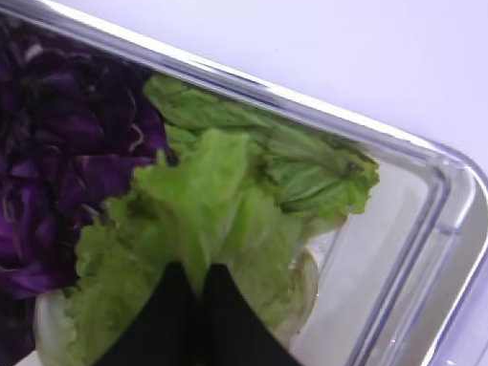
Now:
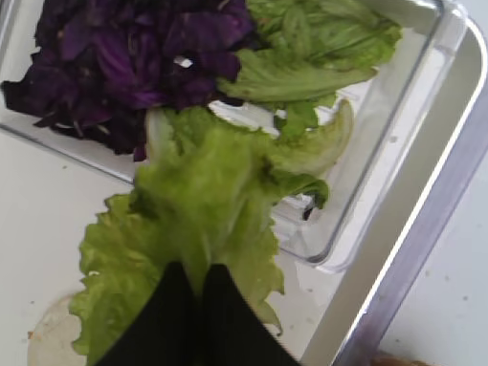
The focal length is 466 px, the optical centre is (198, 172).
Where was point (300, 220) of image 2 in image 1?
out of view
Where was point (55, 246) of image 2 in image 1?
out of view
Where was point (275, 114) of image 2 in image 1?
hidden
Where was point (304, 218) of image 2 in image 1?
out of view
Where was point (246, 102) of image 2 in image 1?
hidden
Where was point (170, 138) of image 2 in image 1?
[74, 327]
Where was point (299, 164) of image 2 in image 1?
hidden
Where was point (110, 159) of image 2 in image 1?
hidden
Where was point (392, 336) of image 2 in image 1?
out of view
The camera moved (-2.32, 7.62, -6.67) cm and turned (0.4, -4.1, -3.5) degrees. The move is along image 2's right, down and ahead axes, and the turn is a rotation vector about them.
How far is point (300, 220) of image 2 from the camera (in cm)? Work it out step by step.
In image 1: out of view, so can't triangulate
Estimated depth ≈ 27.1 cm
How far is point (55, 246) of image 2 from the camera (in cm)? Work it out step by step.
In image 1: out of view, so can't triangulate
Estimated depth ≈ 29.6 cm
